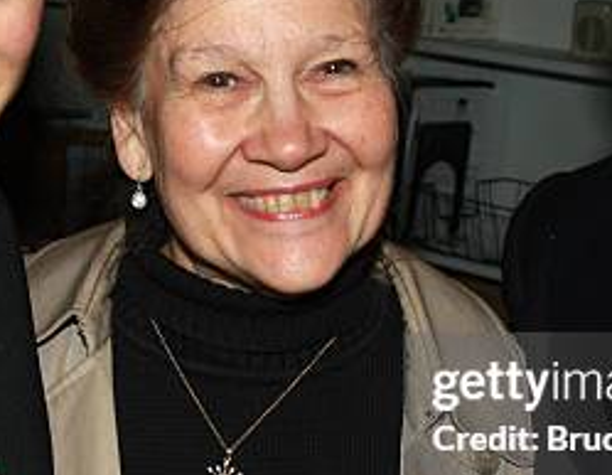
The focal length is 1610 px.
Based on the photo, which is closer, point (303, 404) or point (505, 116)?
point (303, 404)

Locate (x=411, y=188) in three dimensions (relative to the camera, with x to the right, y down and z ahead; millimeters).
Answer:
(273, -127, 4162)

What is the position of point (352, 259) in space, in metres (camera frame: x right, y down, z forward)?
(0.06, 0.03, 2.13)

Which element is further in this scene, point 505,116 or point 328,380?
point 505,116

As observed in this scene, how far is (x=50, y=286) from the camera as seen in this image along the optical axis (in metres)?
2.12

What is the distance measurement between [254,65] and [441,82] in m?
2.30

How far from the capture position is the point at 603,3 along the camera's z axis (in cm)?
389

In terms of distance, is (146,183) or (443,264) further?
(443,264)

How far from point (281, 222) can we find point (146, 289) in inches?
8.9

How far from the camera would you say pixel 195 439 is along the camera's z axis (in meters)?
1.99

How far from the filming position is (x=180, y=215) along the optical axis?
2.00 m

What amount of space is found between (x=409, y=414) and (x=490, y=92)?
7.74 feet

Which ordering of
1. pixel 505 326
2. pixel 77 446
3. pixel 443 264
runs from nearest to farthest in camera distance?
pixel 77 446, pixel 505 326, pixel 443 264

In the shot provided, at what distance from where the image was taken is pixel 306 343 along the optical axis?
2.05 metres

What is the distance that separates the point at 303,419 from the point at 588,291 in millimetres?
389

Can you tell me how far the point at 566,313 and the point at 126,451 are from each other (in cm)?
58

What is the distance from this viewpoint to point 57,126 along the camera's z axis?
171 inches

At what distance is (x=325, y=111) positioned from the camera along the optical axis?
6.42 feet

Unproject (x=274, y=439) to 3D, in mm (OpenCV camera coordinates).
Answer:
(-40, 251, 2003)

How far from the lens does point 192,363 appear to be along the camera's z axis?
204 centimetres

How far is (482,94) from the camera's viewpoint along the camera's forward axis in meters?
4.26

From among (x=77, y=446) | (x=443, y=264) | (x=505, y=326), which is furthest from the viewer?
(x=443, y=264)

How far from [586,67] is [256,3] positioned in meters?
1.99
